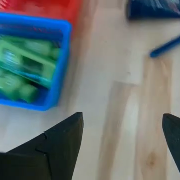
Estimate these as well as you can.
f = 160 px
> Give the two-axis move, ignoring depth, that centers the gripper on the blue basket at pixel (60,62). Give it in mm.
69 mm left; 22 mm up
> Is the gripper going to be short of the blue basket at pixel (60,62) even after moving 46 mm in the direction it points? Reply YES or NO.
YES
